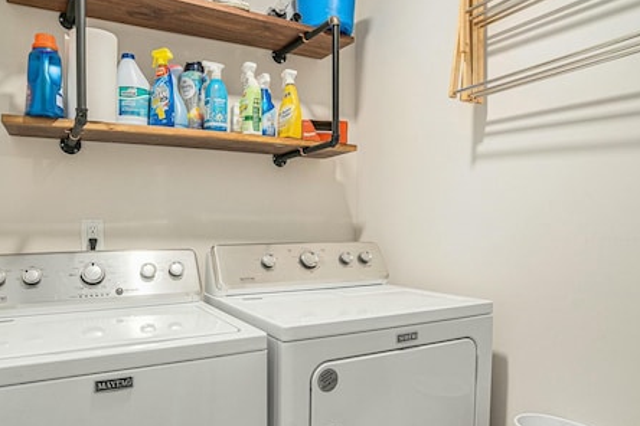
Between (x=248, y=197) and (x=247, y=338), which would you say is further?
(x=248, y=197)

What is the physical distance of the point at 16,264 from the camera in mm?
1370

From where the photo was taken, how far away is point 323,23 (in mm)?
1771

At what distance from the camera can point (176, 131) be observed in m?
1.53

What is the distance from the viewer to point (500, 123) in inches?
63.9

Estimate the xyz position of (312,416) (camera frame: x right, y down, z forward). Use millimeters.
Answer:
(-22, 530, 1158)

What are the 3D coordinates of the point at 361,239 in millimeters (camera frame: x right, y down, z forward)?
(202, 136, 2284)

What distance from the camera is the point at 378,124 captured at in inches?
85.9

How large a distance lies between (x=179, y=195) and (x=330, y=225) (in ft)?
2.48

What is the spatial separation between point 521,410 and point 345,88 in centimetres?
161

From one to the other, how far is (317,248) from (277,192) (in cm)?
36

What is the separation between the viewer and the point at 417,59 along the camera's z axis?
196 centimetres

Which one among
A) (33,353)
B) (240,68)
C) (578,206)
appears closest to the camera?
(33,353)

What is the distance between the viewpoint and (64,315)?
4.40ft

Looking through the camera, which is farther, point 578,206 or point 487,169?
point 487,169

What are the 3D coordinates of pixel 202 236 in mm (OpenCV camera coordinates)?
(-495, 101, 1877)

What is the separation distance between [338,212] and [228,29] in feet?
3.16

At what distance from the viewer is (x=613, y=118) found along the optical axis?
131 cm

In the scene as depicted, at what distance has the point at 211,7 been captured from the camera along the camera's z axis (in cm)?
164

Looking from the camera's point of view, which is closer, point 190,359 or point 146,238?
point 190,359

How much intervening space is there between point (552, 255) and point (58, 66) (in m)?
1.62

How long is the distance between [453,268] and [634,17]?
37.6 inches

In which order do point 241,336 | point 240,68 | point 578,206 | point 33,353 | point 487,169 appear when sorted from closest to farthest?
point 33,353, point 241,336, point 578,206, point 487,169, point 240,68
